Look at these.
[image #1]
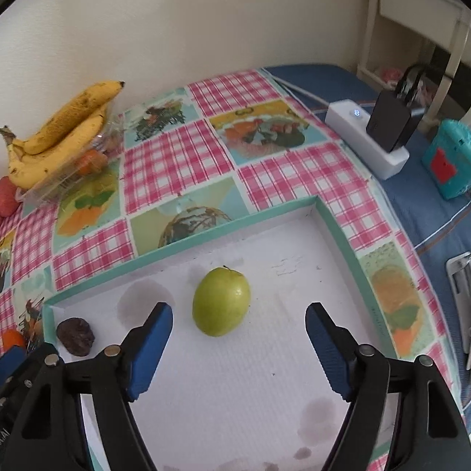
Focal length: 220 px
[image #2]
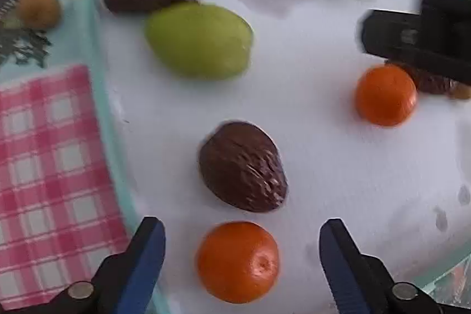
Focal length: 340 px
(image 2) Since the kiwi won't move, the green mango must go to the left in the image to meet it.
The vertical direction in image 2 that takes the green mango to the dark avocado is down.
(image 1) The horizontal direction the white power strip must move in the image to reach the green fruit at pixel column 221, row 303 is left.
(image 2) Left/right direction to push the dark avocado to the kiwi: left.
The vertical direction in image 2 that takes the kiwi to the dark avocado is down.
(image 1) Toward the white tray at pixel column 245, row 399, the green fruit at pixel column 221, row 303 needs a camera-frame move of 18 millimeters to the right, 83 millimeters down and 0 millimeters back.
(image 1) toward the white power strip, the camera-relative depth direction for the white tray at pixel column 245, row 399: farther
